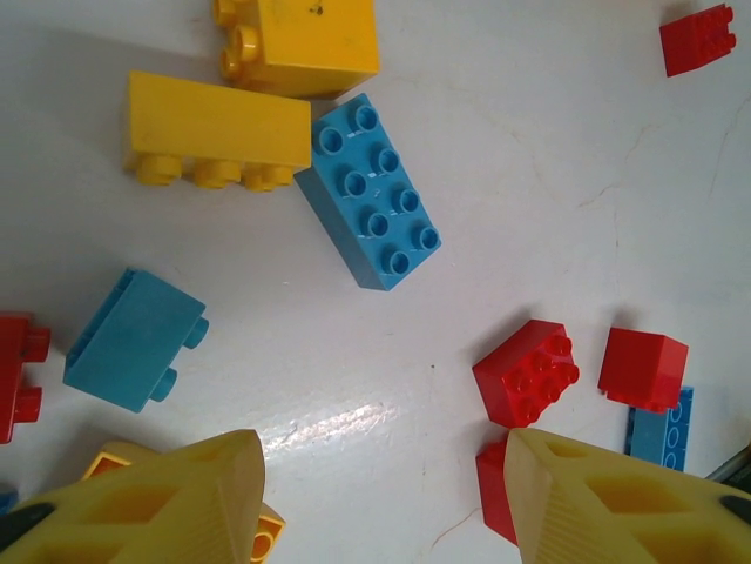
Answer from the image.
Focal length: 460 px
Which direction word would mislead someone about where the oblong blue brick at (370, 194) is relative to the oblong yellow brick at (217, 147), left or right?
left

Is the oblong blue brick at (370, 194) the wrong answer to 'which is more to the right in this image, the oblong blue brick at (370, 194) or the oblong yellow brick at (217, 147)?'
no

